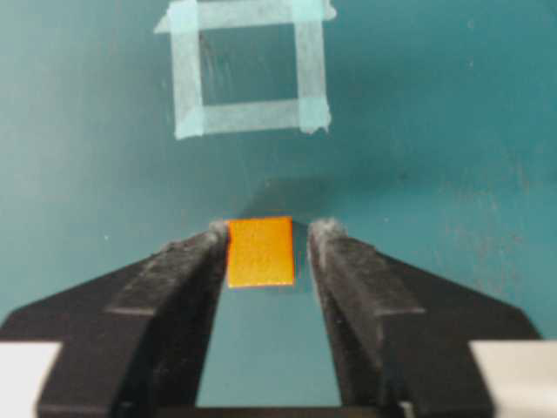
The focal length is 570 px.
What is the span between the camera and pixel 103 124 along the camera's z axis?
0.243 meters

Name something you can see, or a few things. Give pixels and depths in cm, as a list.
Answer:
- small orange block (260,251): 20.8 cm
- tape square (251,70): 24.4 cm

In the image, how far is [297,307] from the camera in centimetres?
23.6

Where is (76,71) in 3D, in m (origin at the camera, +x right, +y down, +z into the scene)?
(-0.086, -0.063, 0.246)

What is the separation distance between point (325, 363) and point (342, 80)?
0.393 ft

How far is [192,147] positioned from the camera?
241 mm

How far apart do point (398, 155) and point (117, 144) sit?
12.0 cm

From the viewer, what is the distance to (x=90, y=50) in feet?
0.809

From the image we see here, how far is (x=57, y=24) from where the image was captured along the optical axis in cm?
24.8

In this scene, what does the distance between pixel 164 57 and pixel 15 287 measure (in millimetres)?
116

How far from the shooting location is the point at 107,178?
24.1 centimetres

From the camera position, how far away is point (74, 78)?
9.66 inches

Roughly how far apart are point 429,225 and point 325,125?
6.1cm

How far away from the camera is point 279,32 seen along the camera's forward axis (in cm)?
24.5

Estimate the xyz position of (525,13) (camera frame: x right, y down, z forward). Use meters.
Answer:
(0.108, -0.088, 0.244)
